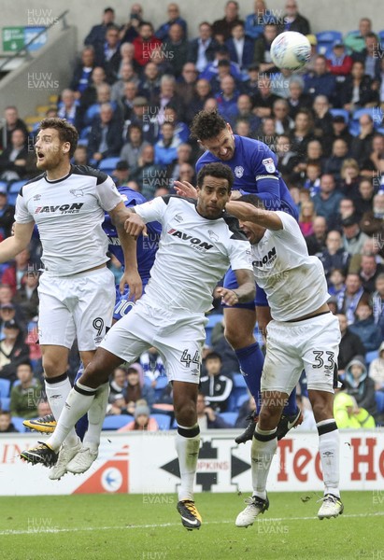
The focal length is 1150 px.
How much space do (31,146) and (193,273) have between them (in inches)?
479

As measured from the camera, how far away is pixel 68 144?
10.4m

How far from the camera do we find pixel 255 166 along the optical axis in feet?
35.7

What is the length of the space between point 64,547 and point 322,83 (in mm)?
11978

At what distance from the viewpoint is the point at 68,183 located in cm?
1043

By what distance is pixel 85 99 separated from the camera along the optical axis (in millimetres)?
22484

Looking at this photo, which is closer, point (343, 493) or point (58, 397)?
point (58, 397)

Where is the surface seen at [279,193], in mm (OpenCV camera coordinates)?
(839, -826, 10984)

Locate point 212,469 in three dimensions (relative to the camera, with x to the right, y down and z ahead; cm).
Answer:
(29, 263, 1597)

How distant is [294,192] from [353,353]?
321cm

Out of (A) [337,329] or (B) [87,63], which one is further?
(B) [87,63]

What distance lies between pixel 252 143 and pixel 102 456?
21.4ft

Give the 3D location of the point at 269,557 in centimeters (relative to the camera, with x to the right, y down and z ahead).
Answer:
(65, 233, 963)

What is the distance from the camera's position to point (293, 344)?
10414 millimetres

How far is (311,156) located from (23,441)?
22.2 feet

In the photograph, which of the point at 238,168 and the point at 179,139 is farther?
the point at 179,139

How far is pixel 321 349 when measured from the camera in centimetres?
1027

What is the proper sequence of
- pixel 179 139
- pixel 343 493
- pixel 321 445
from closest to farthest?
pixel 321 445
pixel 343 493
pixel 179 139

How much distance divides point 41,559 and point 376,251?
9.49 m

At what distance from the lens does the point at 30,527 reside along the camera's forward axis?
39.7 ft

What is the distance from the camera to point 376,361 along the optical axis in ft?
55.3

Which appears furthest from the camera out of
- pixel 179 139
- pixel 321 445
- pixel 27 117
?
pixel 27 117

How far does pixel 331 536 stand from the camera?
36.6ft
